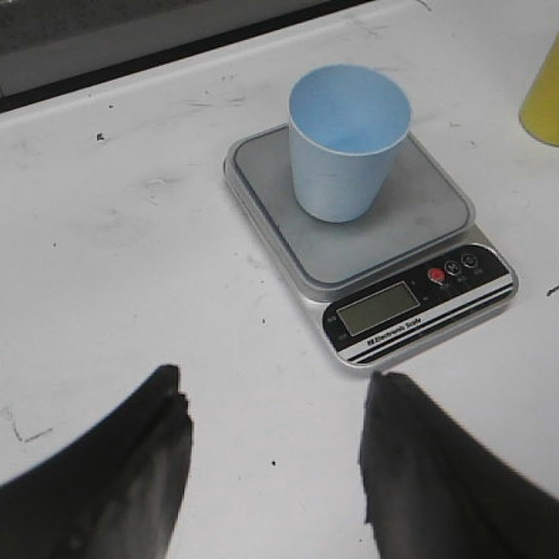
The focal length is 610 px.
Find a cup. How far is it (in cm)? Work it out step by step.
Location: (349, 111)
Opposite edges: (349, 65), (349, 220)
Apparent size = 220 - 65 = 155 px
True size ≈ 10.0 cm
Distance = focal length * true size / apparent size = 610 * 10.0 / 155 = 39.4 cm
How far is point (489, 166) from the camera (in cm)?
51.3
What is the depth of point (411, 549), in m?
0.094
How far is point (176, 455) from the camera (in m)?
0.109
